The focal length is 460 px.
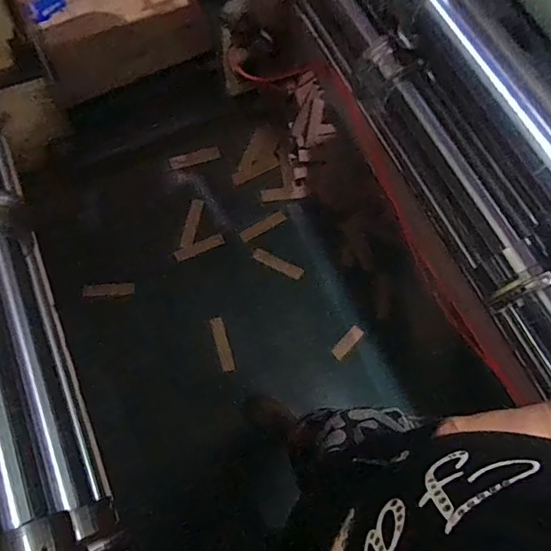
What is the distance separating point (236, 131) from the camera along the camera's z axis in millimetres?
1520

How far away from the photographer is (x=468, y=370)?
1355mm

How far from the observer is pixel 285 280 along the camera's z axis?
1.479 metres

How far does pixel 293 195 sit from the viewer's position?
1.547 m

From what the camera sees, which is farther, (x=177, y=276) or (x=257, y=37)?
(x=177, y=276)

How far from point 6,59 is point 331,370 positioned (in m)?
1.180

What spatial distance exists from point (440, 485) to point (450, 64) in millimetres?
599

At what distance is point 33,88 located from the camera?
1.173 metres

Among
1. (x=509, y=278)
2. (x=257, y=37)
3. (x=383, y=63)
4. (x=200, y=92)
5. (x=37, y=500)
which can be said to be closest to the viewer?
(x=37, y=500)

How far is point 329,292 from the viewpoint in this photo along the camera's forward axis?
1.486 meters

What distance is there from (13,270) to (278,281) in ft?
3.013

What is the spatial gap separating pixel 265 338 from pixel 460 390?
0.581 m

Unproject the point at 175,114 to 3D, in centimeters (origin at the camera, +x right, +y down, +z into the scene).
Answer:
(-33.0, -52.5, 150.3)

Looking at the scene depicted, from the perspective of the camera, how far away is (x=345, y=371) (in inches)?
54.72

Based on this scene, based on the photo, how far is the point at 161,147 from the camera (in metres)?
1.502

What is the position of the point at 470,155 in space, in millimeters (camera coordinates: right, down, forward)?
(289, -179, 727)

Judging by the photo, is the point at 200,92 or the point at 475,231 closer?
the point at 475,231

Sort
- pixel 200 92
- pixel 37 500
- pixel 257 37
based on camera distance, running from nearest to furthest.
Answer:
1. pixel 37 500
2. pixel 257 37
3. pixel 200 92

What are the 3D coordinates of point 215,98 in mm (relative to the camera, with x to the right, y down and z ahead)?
(-200, -570, 1504)

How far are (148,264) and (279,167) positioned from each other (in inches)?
21.35

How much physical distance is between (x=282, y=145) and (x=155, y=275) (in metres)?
0.602

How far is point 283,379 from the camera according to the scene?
4.616ft
